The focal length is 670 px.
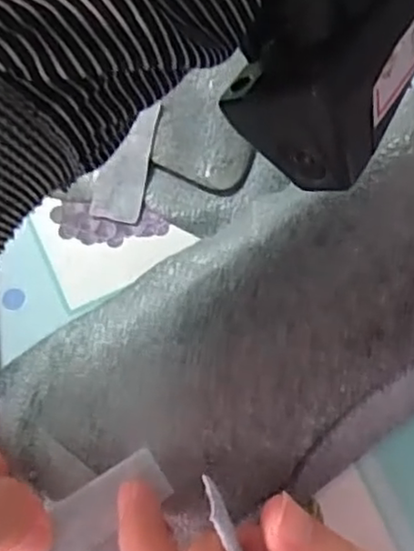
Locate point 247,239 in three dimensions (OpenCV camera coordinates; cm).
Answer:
(1.5, -1.2, 24.0)

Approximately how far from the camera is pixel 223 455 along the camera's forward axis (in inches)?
8.58

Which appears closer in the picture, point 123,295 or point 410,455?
point 410,455

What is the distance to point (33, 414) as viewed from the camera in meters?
0.231

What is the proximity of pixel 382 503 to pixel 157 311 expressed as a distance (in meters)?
0.102

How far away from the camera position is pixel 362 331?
0.222m

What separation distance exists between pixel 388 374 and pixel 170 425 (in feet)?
0.246

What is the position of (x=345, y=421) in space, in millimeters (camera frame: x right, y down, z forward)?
(46, 49, 216)

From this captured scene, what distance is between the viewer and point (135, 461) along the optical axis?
221 mm

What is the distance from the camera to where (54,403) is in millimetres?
231

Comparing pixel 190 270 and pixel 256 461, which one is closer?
pixel 256 461

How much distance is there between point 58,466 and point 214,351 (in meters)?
0.065

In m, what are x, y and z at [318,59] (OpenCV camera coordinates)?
(0.024, -0.045, 0.145)

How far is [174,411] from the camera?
0.731 ft

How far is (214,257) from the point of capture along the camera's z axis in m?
0.240

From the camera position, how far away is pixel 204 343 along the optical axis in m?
0.227

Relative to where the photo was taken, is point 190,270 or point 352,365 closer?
point 352,365

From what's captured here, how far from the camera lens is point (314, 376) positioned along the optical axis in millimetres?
219

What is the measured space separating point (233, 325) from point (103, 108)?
110 millimetres

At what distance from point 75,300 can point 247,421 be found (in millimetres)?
77

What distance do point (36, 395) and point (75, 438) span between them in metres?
0.020
